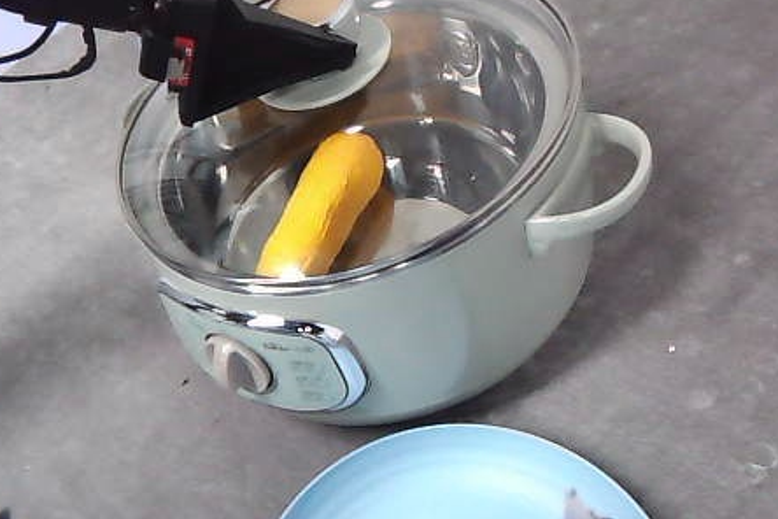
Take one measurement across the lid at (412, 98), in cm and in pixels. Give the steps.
Real size ~ 22.5 cm
Edge pixels: (160, 257), (554, 10)
Apparent size = sqrt((554 - 160)**2 + (257 - 10)**2) = 465 px
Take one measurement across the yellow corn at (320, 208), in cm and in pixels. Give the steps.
Real size ~ 4.0 cm
Edge pixels: (293, 192), (352, 228)
Apparent size = sqrt((352 - 293)**2 + (228 - 192)**2) = 69 px
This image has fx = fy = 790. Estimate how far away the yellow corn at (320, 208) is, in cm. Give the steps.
Depth = focal length * real size / apparent size = 790 * 4.0 / 69 = 45.8 cm
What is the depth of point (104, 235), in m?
0.623
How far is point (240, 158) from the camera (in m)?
0.484
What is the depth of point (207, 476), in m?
0.469
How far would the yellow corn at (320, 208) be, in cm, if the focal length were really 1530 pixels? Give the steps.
Depth = focal length * real size / apparent size = 1530 * 4.0 / 69 = 88.7 cm
